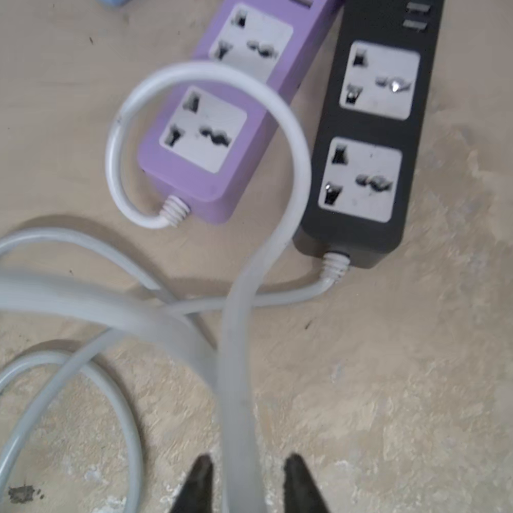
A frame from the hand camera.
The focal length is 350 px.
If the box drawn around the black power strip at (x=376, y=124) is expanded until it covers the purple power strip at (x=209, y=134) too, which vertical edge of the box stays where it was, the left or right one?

right

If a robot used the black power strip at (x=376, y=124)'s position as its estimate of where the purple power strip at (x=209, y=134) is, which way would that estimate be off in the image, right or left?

right

